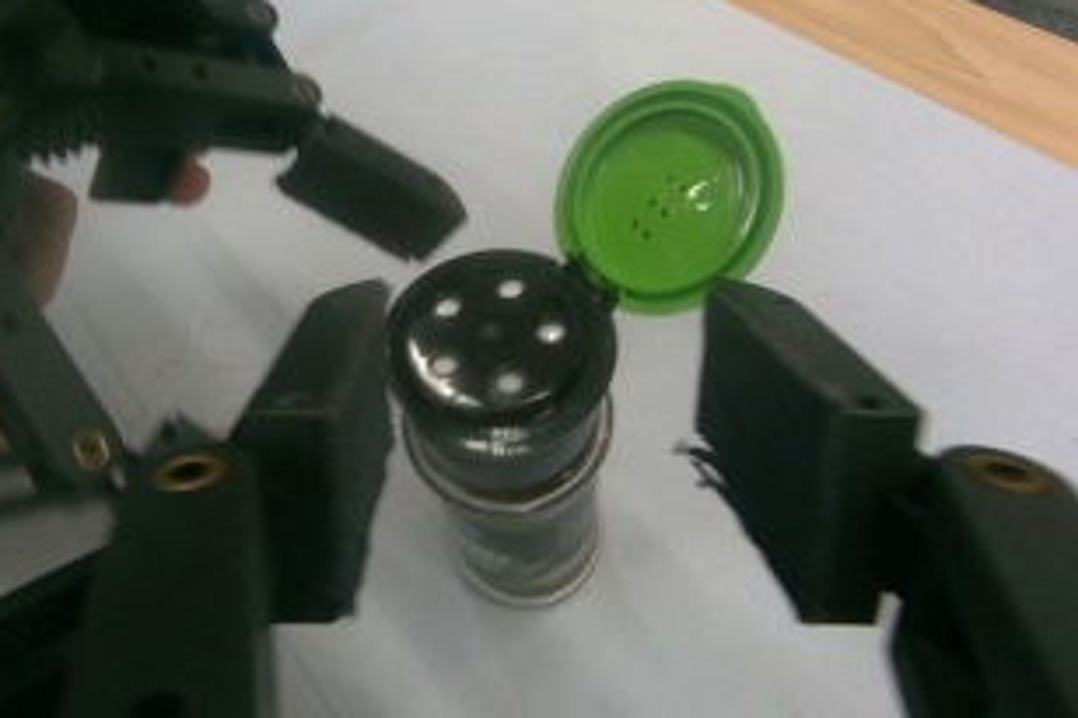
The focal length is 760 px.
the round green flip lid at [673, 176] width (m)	0.039
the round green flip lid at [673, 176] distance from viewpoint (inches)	5.3
